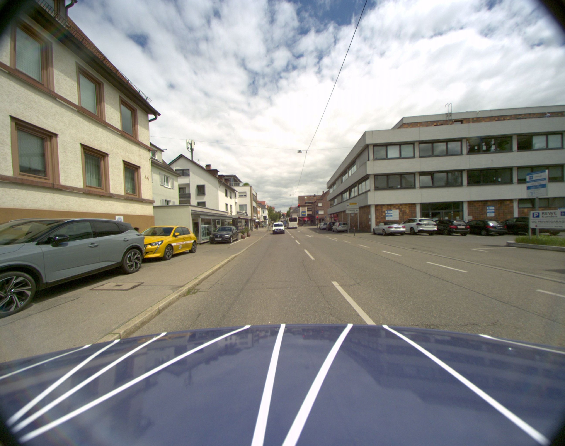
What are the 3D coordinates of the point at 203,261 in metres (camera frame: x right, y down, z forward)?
(-3.47, 1.56, 8.54)

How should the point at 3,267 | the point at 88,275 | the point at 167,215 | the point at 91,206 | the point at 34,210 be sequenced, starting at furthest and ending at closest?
the point at 167,215 > the point at 91,206 > the point at 34,210 > the point at 88,275 > the point at 3,267

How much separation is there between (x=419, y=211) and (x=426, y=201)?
53.2 inches

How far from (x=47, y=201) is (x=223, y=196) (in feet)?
94.8

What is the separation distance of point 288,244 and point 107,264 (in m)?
11.2

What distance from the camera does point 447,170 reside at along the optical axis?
23.1 m

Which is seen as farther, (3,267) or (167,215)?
(167,215)

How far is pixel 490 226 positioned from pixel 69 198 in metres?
28.7

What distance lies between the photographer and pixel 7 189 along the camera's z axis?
16.7ft

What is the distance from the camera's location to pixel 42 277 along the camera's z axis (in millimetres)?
3613

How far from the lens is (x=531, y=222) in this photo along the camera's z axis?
30.8ft

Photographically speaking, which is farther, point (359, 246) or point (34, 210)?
point (359, 246)

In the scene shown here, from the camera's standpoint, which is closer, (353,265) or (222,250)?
(353,265)

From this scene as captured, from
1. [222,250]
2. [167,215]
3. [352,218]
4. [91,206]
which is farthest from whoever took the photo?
[352,218]

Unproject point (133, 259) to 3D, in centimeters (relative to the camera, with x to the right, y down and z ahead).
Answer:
(-446, 100, 590)

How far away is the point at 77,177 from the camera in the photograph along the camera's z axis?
6871 millimetres

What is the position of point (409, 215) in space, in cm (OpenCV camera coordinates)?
(1497, -119, 2368)

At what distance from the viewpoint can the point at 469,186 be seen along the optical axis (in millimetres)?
23094

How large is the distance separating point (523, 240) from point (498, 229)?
458 inches

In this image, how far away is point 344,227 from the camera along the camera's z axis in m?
27.6

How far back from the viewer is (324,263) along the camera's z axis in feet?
25.7

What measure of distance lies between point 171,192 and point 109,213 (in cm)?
1681

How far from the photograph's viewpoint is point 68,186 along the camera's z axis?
660 cm
